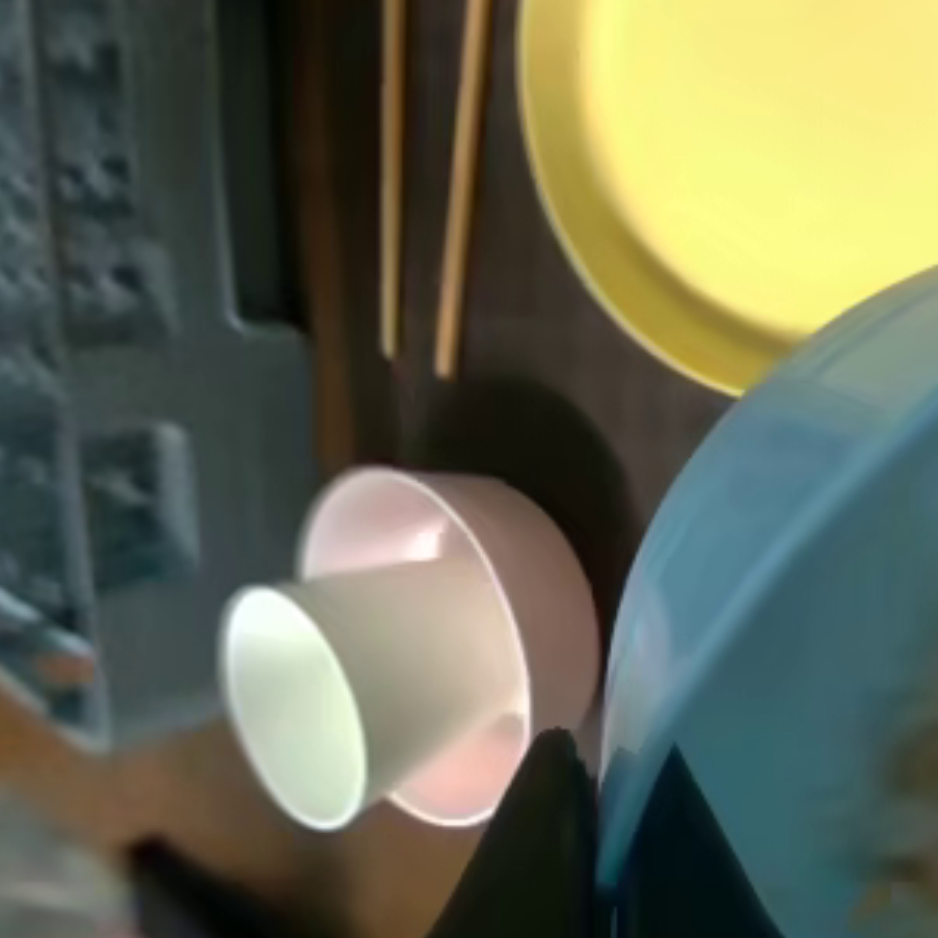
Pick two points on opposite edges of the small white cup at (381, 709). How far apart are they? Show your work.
Actual size ~ 6.3 cm
Endpoints: (347, 575), (400, 783)
Size in pixels = sqrt((400 - 347)**2 + (783 - 575)**2) = 215 px
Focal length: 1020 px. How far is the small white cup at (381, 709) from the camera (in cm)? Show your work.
Distance from the camera = focal length * actual size / size in pixels = 1020 * 6.3 / 215 = 29.9 cm
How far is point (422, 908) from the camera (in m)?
0.44
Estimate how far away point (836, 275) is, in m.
0.25
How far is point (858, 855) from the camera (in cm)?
13.0
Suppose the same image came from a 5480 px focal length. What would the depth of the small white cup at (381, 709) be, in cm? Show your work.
Distance from the camera = focal length * actual size / size in pixels = 5480 * 6.3 / 215 = 160.6 cm
